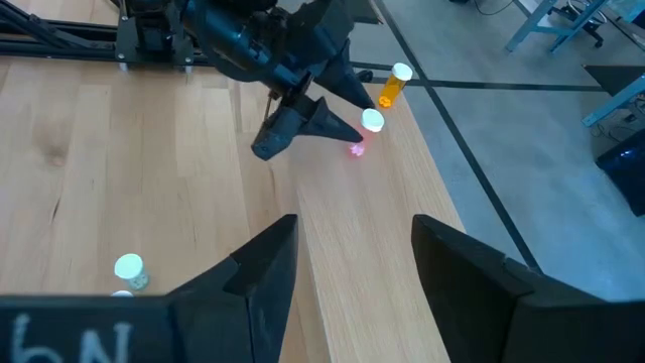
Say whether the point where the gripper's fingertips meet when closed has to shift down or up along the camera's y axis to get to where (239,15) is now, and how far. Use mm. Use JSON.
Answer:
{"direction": "up", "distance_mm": 159}

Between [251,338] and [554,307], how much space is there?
56 mm

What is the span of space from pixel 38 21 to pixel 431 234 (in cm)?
67.8

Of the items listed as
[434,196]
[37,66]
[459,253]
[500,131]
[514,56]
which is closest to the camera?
[459,253]

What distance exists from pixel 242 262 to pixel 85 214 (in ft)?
1.492

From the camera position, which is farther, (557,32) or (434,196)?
(557,32)

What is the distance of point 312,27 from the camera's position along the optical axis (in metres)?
0.254

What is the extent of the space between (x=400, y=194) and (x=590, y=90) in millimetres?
3664

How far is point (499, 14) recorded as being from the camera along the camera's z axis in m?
3.367

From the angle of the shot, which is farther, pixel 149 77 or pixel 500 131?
pixel 500 131

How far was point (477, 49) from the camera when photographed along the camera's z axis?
2821mm

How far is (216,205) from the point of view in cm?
47.8

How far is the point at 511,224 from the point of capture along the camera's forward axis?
1.782m

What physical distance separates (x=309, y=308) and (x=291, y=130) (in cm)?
26.5

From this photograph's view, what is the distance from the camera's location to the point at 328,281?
0.308m

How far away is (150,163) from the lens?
19.11 inches

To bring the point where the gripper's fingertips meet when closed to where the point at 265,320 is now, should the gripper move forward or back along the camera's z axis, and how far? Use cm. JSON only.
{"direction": "back", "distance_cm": 3.4}

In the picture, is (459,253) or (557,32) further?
(557,32)

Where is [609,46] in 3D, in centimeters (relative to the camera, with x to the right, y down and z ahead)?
(330.8, -152.2, 367.0)

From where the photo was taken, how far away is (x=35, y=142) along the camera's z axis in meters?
0.454

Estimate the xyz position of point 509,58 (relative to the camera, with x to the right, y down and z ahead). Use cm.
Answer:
(169.3, -108.5, 288.3)

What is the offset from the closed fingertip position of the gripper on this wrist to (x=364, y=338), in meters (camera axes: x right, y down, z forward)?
(0.028, 0.124, 0.180)

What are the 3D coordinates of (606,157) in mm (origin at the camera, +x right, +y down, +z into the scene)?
(2079, -157, 2329)

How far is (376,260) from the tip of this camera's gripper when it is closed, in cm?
23.9

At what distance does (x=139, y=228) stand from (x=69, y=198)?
10.1 centimetres

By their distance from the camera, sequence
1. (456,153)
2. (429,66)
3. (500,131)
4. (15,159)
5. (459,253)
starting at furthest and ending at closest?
(429,66) > (500,131) > (456,153) > (15,159) > (459,253)

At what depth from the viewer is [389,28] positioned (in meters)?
2.616
